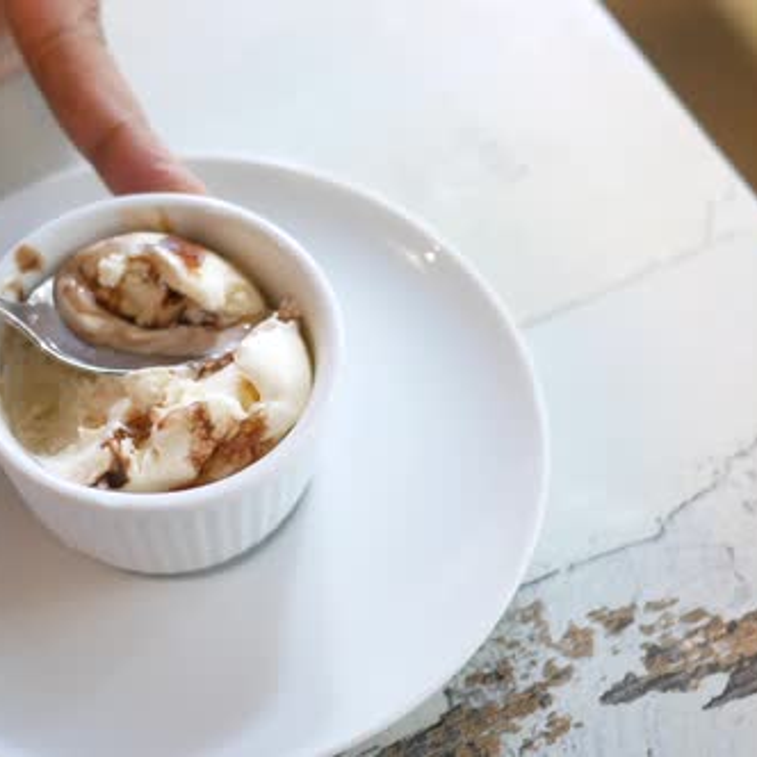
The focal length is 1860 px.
Please verify whether the lens is less than 0.32 metres from the metal spoon.
Answer: no
Who's farther from the camera here, the white ramekin or the point at (666, 156)?
Answer: the point at (666, 156)
depth from camera for the point at (755, 261)
Report lengths in meters.
Answer: roughly 0.527 metres
distance camera the point at (680, 153)
Report lengths in meters.
Answer: roughly 0.558 metres
